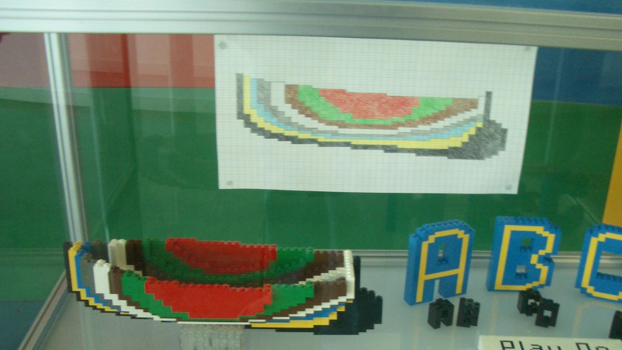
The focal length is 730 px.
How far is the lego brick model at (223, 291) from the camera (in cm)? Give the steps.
Edge pixels: (66, 271), (382, 297)
Actual size ~ 32.8 cm
Apparent size = sqrt((382 - 66)**2 + (297 - 271)**2) = 317 px
Depth = focal length * actual size / apparent size = 730 * 32.8 / 317 = 75.5 cm
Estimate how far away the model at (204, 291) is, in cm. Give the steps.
Edge pixels: (67, 273), (382, 297)
Actual size ~ 32.8 cm
Apparent size = sqrt((382 - 67)**2 + (297 - 273)**2) = 316 px
Depth = focal length * actual size / apparent size = 730 * 32.8 / 316 = 75.8 cm
